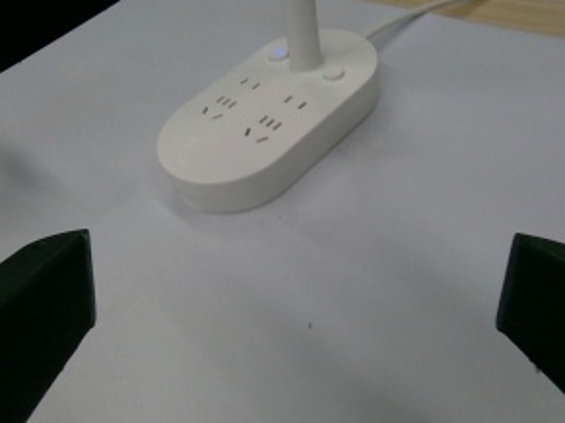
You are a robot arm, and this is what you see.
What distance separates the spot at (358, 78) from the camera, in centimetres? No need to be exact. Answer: approx. 28 cm
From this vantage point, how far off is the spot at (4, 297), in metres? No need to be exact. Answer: approx. 0.06 m
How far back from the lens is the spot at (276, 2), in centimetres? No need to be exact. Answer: approx. 44 cm
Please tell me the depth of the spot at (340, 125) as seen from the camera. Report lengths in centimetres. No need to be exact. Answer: approx. 28 cm
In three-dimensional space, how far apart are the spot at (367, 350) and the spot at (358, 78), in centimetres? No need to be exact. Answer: approx. 18 cm
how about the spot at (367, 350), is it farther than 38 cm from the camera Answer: no
